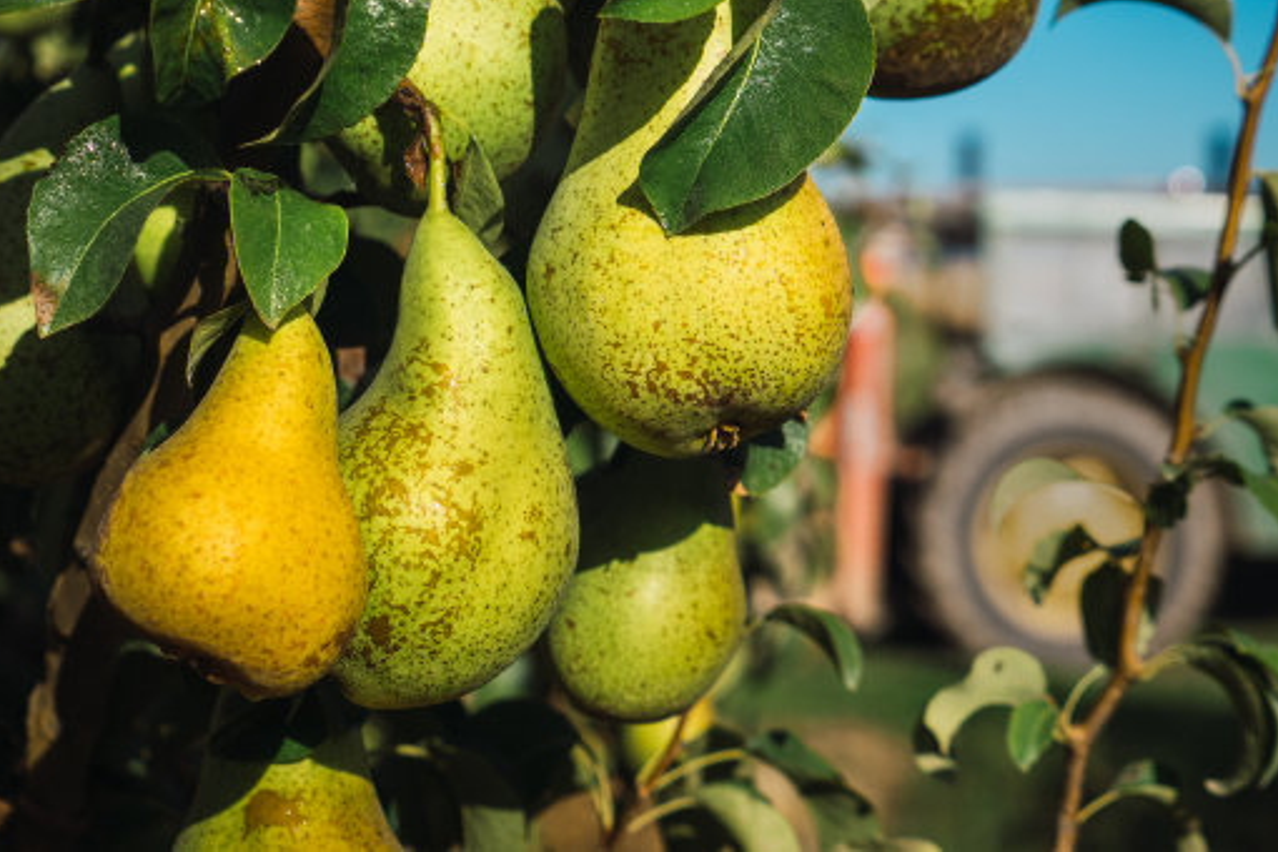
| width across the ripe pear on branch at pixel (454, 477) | 0.049 m |
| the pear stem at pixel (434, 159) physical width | 0.003 m |
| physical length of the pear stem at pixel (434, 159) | 0.025 m |
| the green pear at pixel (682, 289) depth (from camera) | 0.441 m |
